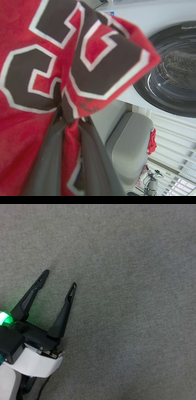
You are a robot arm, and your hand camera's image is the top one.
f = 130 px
lens-to-surface at x=195, y=15 distance (centimetres) = 50.6
the surface at x=180, y=10 observed depth (centimetres) = 50.0
the surface at x=165, y=43 camera range (centimetres) = 56.6
the surface at x=189, y=10-the surface at x=190, y=113 closer to camera = surface at x=189, y=10
the surface at x=183, y=13 camera distance (centimetres) = 50.4
est. distance the surface at x=165, y=43 to the surface at x=190, y=113 (centimetres) = 35.2
